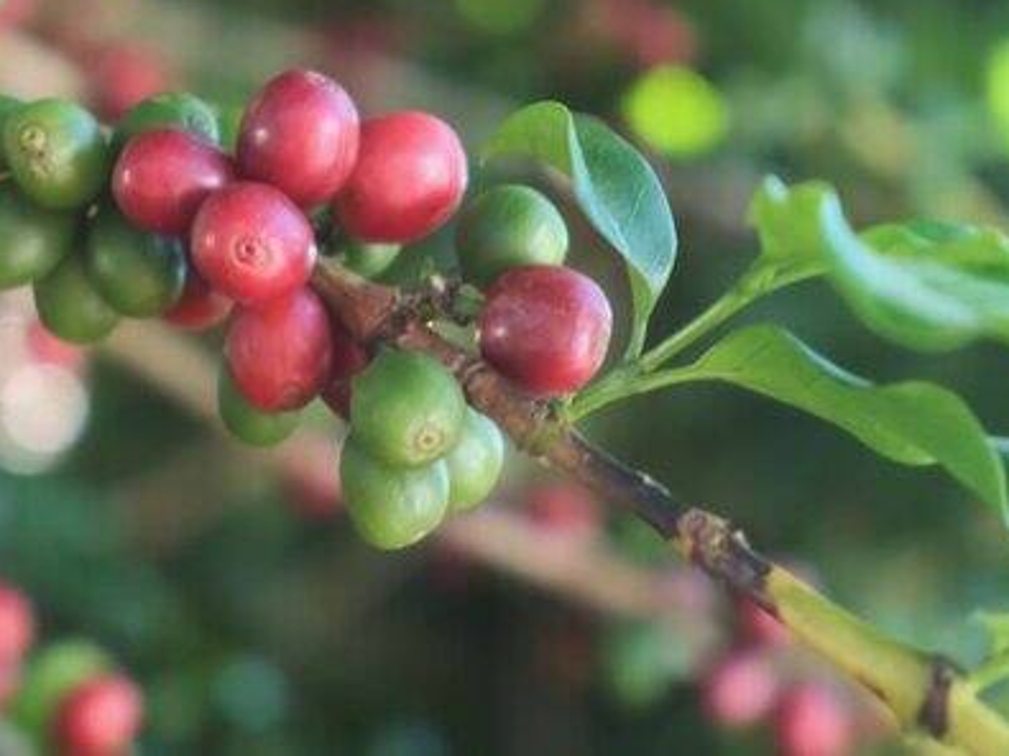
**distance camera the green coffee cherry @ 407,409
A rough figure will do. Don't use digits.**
thirty-four centimetres

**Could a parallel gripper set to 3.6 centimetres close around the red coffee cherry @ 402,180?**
yes

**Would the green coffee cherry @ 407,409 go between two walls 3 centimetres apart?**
yes

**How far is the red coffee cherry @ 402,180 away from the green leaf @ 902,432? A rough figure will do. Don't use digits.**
six centimetres

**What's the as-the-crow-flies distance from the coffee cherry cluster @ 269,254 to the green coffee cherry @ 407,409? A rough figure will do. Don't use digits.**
two centimetres

